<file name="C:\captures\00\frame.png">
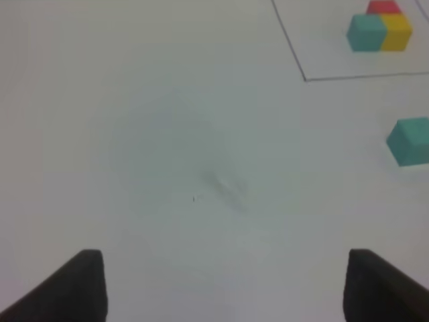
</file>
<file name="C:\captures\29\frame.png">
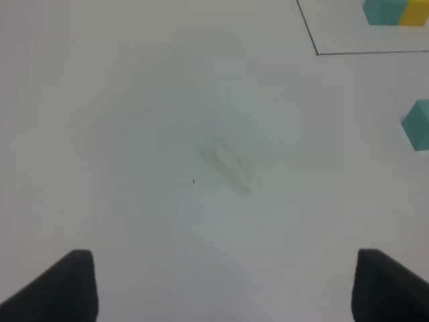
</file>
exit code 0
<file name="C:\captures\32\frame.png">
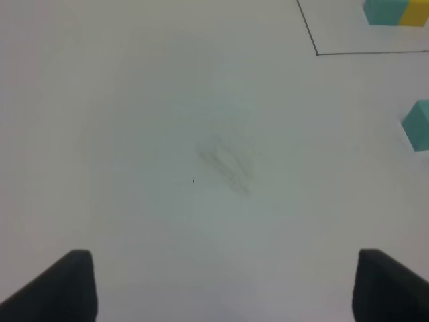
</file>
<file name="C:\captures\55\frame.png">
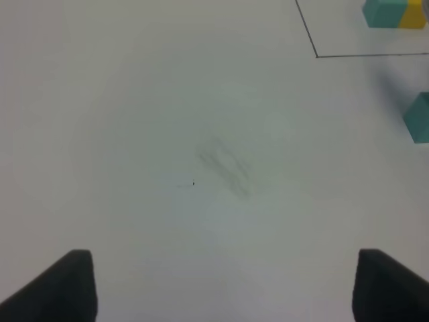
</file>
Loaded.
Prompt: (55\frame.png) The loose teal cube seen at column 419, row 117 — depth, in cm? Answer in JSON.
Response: {"value_cm": 43.6}

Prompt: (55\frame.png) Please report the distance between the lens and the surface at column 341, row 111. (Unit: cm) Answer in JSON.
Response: {"value_cm": 47.0}

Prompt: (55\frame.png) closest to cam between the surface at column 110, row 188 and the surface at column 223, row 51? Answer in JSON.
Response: {"value": "surface at column 110, row 188"}

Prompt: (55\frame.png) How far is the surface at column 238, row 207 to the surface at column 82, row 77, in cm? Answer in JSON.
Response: {"value_cm": 24.3}

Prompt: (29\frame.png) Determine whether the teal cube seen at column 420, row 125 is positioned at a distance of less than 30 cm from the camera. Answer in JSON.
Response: {"value": false}

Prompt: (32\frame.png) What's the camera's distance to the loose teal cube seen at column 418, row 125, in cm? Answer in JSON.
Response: {"value_cm": 43.6}

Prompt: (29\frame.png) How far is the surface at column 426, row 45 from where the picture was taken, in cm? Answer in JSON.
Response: {"value_cm": 54.3}

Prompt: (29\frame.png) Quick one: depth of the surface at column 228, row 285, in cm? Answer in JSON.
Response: {"value_cm": 34.8}

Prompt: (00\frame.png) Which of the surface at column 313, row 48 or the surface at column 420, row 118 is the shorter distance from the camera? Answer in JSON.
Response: {"value": "surface at column 420, row 118"}

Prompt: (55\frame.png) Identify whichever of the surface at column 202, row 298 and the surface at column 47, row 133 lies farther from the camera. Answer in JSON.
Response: {"value": "surface at column 47, row 133"}

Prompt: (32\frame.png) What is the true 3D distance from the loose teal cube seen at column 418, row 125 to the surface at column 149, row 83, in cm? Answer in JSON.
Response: {"value_cm": 30.0}

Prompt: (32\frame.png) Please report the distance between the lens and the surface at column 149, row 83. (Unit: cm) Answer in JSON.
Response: {"value_cm": 47.7}

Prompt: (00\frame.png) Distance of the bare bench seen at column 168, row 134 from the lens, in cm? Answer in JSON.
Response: {"value_cm": 49.3}

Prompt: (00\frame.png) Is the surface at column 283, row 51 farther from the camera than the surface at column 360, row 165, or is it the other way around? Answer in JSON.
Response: {"value": "surface at column 283, row 51"}

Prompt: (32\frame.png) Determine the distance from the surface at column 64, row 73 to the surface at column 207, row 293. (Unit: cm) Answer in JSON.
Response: {"value_cm": 30.1}

